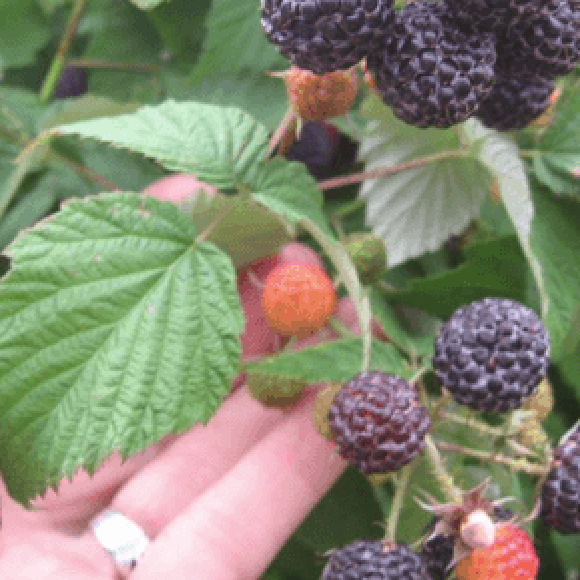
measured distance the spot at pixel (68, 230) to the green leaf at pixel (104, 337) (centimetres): 1.5
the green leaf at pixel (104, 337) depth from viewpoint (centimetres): 17.5
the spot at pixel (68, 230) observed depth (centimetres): 17.6
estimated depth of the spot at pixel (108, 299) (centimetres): 17.7
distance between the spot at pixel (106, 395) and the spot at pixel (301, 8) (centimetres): 5.5
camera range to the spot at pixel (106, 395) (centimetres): 17.1
